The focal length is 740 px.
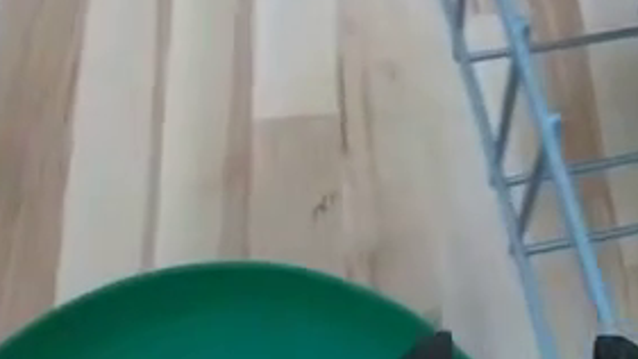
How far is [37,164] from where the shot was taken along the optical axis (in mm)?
391

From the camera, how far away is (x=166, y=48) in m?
0.413

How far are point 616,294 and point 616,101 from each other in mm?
106

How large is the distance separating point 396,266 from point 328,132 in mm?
79

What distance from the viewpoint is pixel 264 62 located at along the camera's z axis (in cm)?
40.3

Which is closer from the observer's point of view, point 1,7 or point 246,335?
point 246,335

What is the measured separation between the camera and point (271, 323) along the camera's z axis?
1.002ft

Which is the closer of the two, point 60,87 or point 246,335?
point 246,335

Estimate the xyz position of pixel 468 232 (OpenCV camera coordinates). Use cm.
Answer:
(7.2, 2.5, 34.8)

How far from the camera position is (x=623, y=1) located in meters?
0.395

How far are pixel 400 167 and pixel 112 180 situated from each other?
14.0 cm

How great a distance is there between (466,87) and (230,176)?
0.127 meters

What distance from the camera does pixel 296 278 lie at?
0.986 ft

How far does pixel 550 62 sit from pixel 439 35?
6.1 cm

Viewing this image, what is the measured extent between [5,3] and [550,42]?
290 millimetres

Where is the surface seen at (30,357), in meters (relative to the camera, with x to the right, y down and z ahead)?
(-0.108, 0.069, 0.301)

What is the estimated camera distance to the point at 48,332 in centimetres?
30.2

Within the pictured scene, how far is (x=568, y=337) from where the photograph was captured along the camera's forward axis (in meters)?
0.320

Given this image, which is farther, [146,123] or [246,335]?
[146,123]

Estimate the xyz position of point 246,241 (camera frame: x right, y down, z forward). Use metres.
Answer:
(-0.032, 0.030, 0.361)

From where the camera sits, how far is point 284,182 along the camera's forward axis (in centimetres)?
37.1
